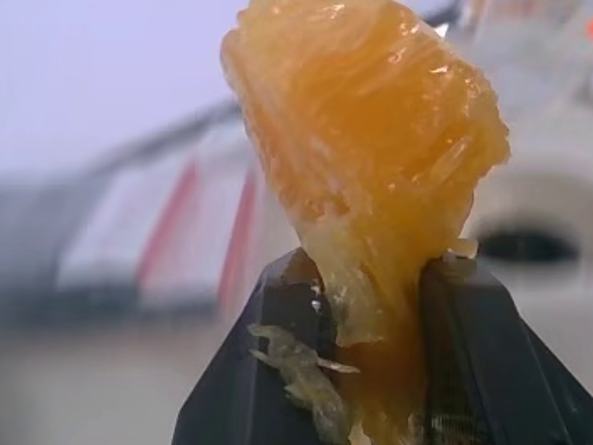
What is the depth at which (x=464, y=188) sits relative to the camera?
86mm

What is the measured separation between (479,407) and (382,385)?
0.75 inches

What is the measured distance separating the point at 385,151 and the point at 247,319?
0.089ft

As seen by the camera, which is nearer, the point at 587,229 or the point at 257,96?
the point at 257,96

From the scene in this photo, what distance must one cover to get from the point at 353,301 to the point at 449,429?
18 mm

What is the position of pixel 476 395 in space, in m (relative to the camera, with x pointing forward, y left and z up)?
(0.065, -0.018, -0.017)

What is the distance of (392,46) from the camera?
89 millimetres

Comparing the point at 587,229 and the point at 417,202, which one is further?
the point at 587,229

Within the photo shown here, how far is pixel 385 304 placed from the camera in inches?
3.19

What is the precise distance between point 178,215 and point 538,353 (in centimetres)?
44.7

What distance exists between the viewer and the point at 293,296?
0.078 meters

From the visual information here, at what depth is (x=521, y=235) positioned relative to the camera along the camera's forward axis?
0.270 m

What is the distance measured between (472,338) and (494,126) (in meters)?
0.032

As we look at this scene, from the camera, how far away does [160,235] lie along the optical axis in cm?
47.4

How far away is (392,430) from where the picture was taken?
0.083 m

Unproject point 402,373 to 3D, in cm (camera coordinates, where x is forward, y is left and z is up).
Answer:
(8.2, -1.3, -1.9)

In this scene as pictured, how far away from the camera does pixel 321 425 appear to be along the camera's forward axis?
0.063 metres

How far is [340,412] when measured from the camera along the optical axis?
0.065 m

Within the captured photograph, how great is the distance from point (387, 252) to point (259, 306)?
0.017 m

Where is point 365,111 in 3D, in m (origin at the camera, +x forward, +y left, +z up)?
(0.084, -0.009, 0.014)

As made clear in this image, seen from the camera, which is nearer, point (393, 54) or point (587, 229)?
point (393, 54)
